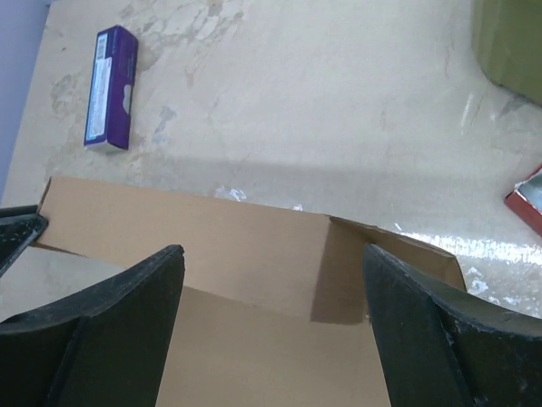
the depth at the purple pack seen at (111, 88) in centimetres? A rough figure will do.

That's 51 cm.

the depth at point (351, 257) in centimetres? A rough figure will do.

That's 20 cm.

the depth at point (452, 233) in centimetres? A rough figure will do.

That's 34 cm.

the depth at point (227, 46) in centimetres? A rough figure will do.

That's 49 cm.

